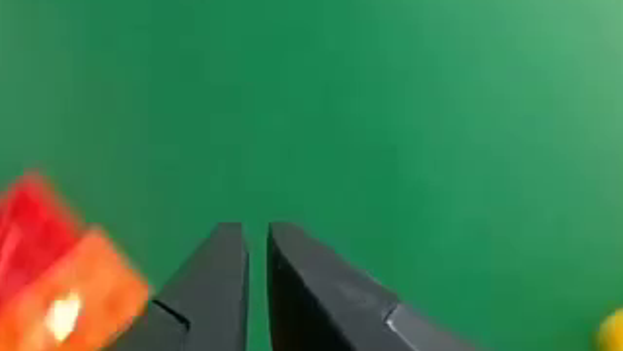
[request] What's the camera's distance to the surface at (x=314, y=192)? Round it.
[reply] 10 in
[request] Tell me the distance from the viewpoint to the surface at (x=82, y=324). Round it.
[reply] 9 in
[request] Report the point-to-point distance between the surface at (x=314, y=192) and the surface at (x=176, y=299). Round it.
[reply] 7 in
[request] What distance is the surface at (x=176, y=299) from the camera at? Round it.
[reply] 3 in
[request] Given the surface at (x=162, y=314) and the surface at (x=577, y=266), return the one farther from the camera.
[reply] the surface at (x=577, y=266)
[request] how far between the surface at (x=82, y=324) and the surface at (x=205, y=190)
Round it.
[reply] 3 in
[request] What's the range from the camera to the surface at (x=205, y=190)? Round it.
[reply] 10 in
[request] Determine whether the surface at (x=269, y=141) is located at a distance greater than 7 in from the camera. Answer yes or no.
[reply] yes
